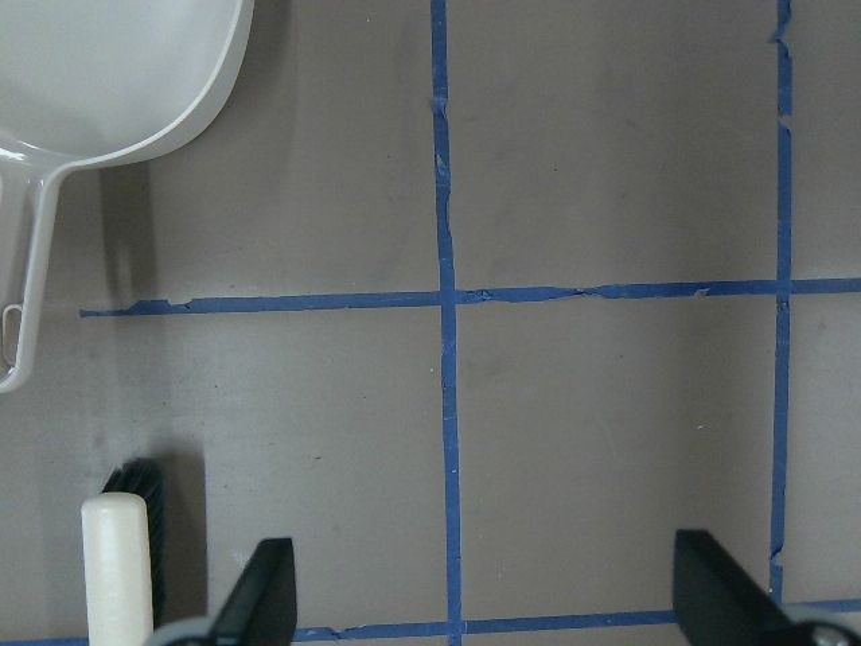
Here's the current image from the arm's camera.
> How far is the dustpan handle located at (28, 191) beyond where the jaws currently end, along the gripper axis? Use cm. Round it. Return JSON.
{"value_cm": 21}
> sideways offset the dustpan handle vs gripper
Use cm. Round it. Return JSON. Positive means right.
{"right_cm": -25}
